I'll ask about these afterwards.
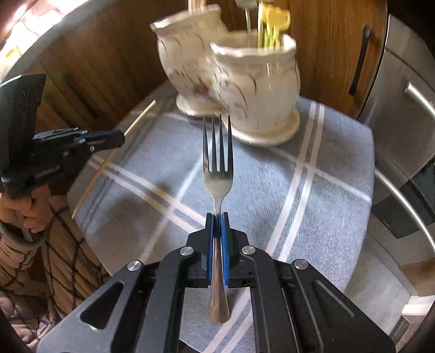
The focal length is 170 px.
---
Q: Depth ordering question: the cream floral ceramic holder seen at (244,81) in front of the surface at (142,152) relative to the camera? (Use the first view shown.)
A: Yep.
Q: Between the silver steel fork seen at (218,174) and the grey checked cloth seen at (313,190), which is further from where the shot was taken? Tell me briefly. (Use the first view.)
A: The grey checked cloth, by depth.
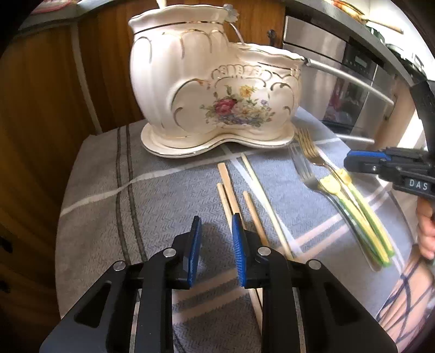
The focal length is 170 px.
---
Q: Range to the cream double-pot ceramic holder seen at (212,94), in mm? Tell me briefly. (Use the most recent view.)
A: The camera is 123mm from the cream double-pot ceramic holder seen at (212,94).
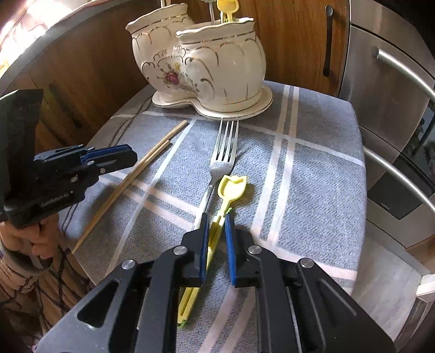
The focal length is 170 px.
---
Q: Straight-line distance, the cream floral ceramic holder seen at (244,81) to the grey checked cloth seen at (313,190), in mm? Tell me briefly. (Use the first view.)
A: Around 131mm.
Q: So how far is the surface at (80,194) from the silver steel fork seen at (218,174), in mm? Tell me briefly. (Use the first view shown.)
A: 264mm
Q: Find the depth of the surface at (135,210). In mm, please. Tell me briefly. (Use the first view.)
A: Looks like 192mm.
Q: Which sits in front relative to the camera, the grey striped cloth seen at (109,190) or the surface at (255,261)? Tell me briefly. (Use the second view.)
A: The nearer one is the surface at (255,261).
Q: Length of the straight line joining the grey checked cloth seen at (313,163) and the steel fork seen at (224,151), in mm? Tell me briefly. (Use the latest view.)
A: Estimated: 94mm.
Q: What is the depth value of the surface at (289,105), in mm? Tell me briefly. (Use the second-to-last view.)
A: Somewhere near 138mm.
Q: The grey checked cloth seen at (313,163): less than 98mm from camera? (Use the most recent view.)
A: Nope.
